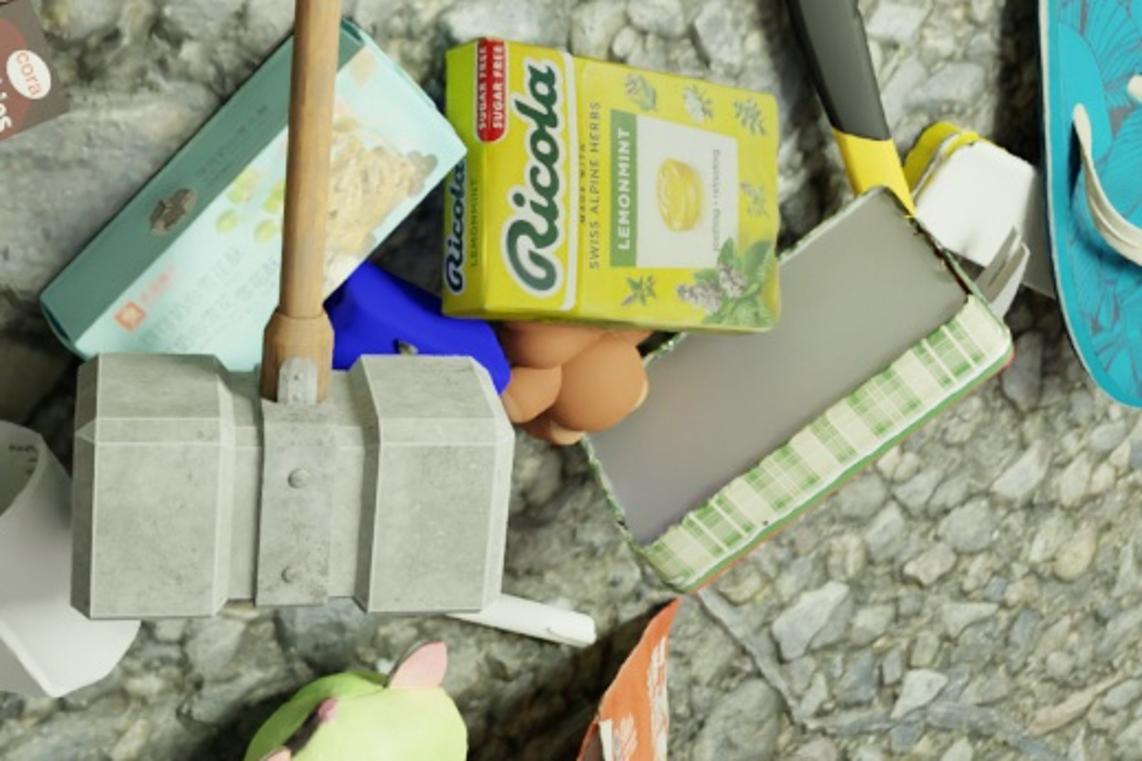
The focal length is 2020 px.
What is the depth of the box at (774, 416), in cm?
98.1
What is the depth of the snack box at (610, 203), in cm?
92.4
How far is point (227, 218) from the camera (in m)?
0.820
